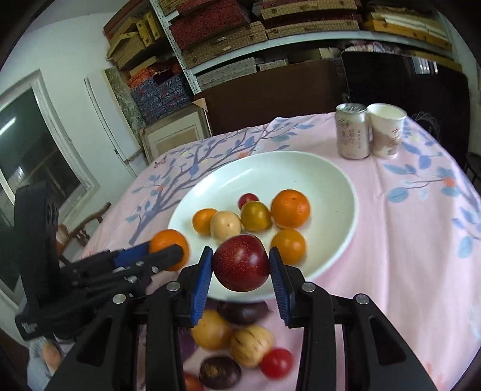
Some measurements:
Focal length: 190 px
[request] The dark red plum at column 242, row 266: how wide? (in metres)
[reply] Best guess: 0.035 metres.
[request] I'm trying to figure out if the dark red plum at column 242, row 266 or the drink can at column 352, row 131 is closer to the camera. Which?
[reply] The dark red plum, I think.
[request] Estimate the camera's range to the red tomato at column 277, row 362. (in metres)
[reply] The camera is 0.104 metres from the red tomato at column 277, row 362.
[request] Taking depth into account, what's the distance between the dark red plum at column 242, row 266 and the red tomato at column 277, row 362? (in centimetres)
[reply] Roughly 9.2 centimetres in a straight line.
